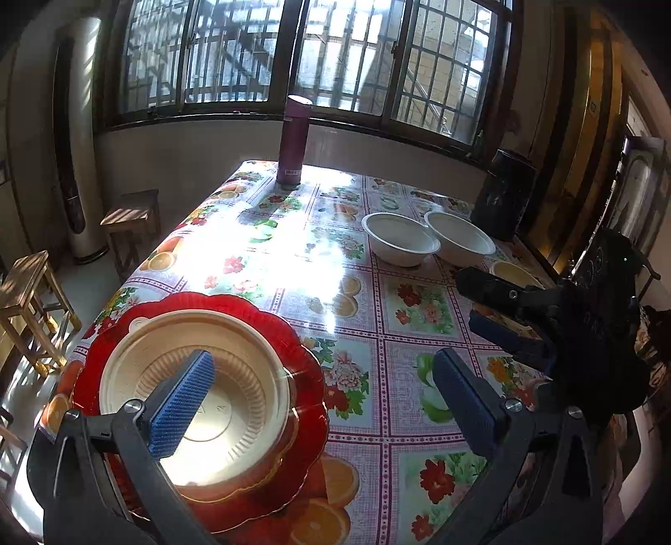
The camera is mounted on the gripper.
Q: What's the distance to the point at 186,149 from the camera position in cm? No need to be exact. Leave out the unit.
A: 124
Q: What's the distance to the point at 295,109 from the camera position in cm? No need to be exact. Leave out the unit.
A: 49
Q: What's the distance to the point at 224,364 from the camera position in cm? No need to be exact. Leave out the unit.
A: 20
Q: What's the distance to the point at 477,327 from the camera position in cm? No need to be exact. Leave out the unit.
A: 21
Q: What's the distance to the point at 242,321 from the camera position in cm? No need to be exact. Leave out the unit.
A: 20
